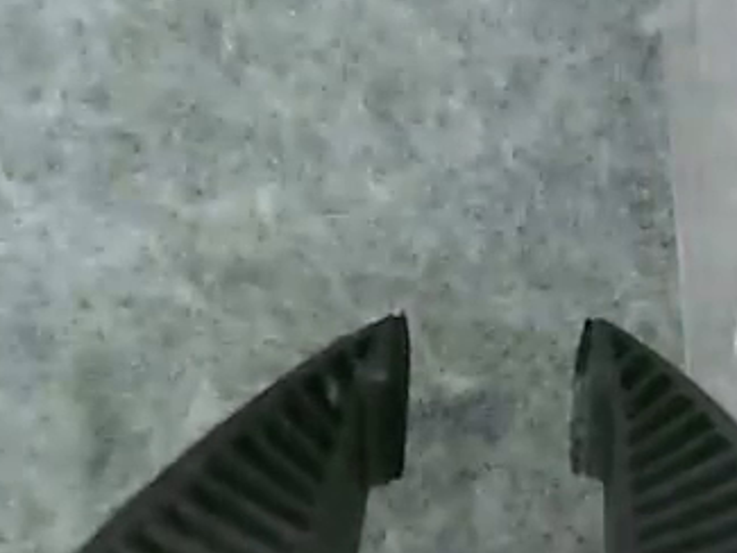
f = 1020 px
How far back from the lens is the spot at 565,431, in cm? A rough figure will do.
Roughly 14 cm.

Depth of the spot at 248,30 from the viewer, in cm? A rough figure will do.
13 cm or so.

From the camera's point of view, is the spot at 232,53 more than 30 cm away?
No

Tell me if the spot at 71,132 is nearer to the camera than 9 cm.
No

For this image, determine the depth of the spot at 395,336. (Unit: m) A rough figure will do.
The spot at 395,336 sits about 0.13 m away.

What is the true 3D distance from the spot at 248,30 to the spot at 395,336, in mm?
The distance is about 44 mm.

